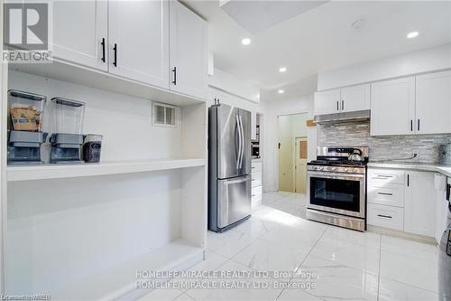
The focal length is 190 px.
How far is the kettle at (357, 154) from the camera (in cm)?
335.5
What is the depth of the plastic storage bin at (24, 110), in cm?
113.7
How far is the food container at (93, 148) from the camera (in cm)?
139.1
